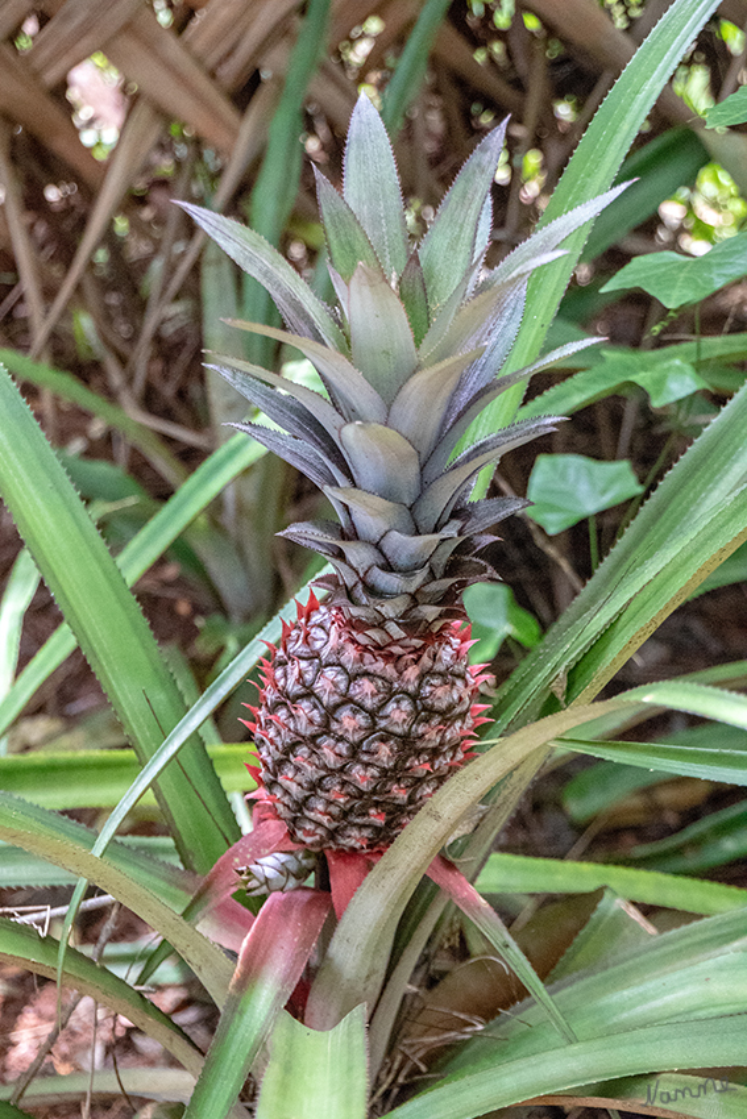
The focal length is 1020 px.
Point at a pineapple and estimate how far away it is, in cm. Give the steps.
Location: (386, 486)
Opposite edges: (355, 849), (370, 102)
Size in pixels = √((370 - 355)² + (849 - 102)²) = 747 px
True size ≈ 32.1 cm
Distance = focal length · true size / size in pixels = 1020 · 32.1 / 747 = 43.8 cm
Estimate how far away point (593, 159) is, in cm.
51.6
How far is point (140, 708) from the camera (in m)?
0.496
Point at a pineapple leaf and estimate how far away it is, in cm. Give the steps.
Location: (460, 221)
Opposite edges: (431, 311), (503, 121)
Size in pixels = √((503 - 431)² + (311 - 121)²) = 203 px
True size ≈ 8.6 cm
Distance = focal length · true size / size in pixels = 1020 · 8.6 / 203 = 43.2 cm
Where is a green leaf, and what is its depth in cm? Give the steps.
Location: (374, 190)
Opposite edges: (360, 95), (389, 279)
Size in pixels = √((389 - 360)² + (279 - 95)²) = 186 px
True size ≈ 8.0 cm
Distance = focal length · true size / size in pixels = 1020 · 8.0 / 186 = 43.9 cm
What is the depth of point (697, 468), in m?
0.497
